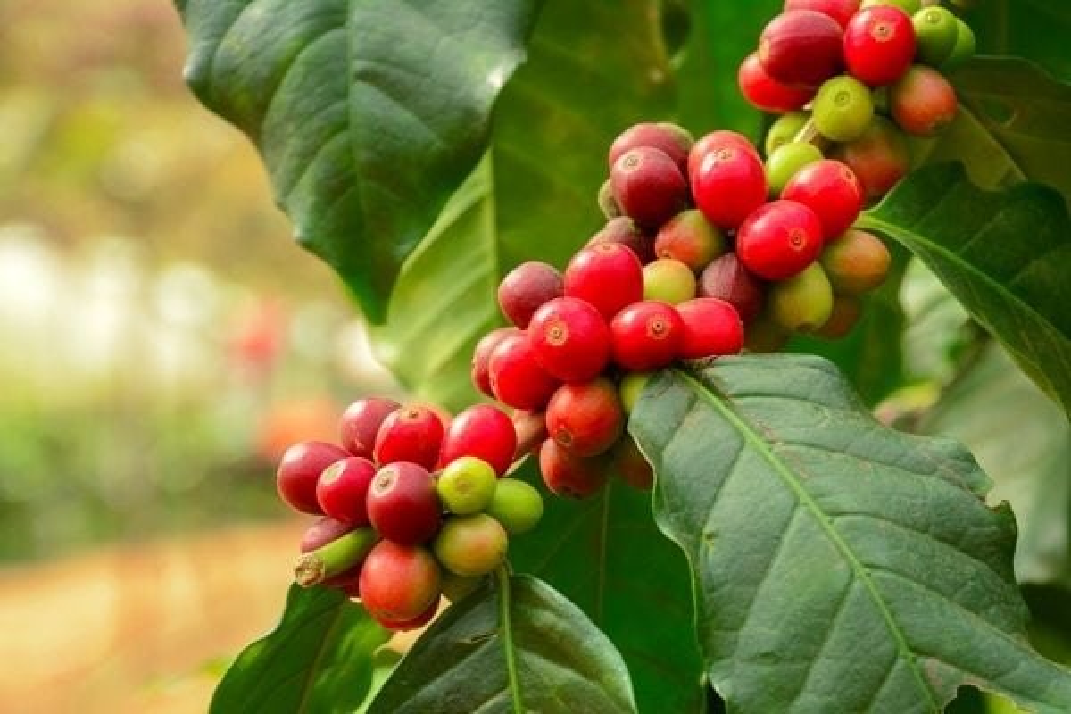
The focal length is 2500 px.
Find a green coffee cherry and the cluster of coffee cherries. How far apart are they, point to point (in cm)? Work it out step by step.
Green coffee cherry: at (843, 107), depth ≈ 45.5 cm
Cluster of coffee cherries: at (407, 506), depth ≈ 41.2 cm
Difference in the image plane ≈ 10.4 cm
Depth difference = 45.5 - 41.2 = 4.3 cm
Straight-line distance = √(difference in the image plane² + depth difference²) = √(10.4² + 4.3²) = 11.3 cm
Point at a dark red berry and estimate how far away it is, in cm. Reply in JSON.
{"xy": [800, 47], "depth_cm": 46.2}
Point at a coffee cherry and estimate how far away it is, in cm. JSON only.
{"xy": [779, 240], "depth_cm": 42.8}
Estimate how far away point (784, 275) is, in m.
0.434
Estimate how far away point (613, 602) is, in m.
0.504
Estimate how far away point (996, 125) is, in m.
0.511
